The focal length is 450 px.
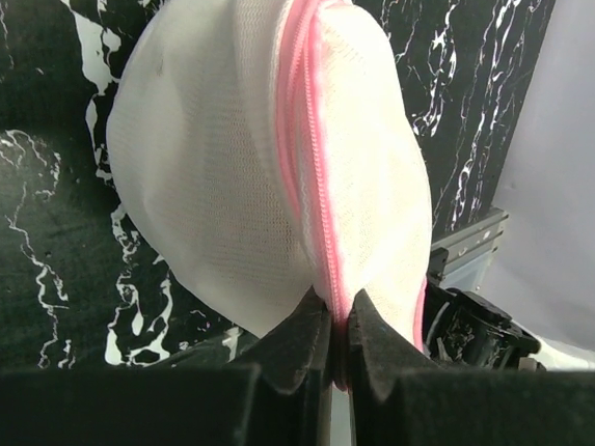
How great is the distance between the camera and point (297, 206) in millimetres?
125

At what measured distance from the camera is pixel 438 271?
54.6cm

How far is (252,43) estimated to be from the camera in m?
0.130

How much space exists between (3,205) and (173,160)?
8.2cm

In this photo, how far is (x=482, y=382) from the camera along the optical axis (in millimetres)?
32

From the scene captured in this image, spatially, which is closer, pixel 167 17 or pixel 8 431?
pixel 8 431

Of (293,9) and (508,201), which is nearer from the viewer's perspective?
(293,9)

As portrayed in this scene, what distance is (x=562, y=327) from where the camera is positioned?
62.8 cm

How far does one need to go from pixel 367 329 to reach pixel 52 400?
0.072 metres

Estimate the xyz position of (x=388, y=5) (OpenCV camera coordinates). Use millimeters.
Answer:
(64, -151, 310)

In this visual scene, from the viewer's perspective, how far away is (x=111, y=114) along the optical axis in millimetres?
196

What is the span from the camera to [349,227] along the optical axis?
12.8cm

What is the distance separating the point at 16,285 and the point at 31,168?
2.14 inches

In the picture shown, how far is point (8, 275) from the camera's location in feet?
0.682

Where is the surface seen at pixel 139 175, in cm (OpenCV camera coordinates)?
(-6.1, -1.8, 18.3)

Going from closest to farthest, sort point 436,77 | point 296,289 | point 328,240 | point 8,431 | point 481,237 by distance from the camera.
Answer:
point 8,431, point 328,240, point 296,289, point 436,77, point 481,237

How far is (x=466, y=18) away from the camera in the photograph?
38.4 cm

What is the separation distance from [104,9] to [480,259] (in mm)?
607

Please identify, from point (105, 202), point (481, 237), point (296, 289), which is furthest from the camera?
point (481, 237)

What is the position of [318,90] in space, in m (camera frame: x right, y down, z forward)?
(0.006, -0.036, 0.122)

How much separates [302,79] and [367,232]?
4.8 centimetres

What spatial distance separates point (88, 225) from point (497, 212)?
58.8cm

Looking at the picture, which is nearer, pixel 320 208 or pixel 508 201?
pixel 320 208
